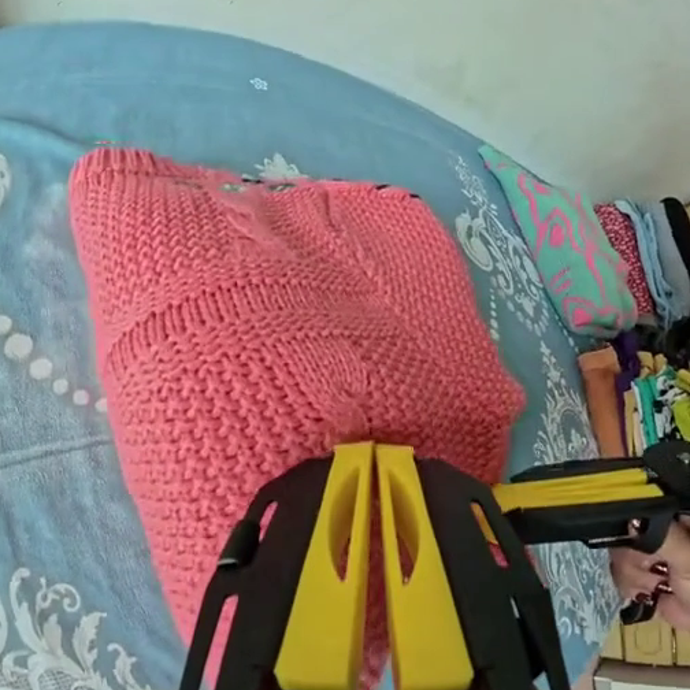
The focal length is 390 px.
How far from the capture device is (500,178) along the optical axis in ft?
2.148

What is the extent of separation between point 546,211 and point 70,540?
735mm

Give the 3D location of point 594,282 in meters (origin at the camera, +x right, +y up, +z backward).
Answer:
(0.405, 0.127, -0.564)

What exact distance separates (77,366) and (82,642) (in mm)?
162

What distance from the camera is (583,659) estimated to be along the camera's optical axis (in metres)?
0.321

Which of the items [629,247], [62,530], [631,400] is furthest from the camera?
[629,247]

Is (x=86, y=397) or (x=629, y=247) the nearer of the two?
(x=86, y=397)

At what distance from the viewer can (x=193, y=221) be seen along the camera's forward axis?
0.203 m

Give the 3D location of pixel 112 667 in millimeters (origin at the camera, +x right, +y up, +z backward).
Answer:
(-138, -166, -139)

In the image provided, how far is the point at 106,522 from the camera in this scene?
0.584ft

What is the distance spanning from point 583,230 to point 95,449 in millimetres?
755

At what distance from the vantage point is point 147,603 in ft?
0.550

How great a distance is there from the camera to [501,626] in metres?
0.055

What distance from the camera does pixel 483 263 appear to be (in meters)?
0.519

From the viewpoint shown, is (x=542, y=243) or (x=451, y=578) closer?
(x=451, y=578)

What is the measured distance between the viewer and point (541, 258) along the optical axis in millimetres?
603

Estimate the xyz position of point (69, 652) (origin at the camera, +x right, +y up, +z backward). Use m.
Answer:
(-0.160, -0.152, -0.131)

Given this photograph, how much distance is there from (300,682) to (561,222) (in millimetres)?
709

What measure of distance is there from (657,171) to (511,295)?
87.6 centimetres

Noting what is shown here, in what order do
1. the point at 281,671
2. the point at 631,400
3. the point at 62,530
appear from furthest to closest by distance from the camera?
1. the point at 631,400
2. the point at 62,530
3. the point at 281,671

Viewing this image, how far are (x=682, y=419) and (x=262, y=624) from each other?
2.026 ft

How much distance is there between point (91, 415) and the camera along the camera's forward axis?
200mm
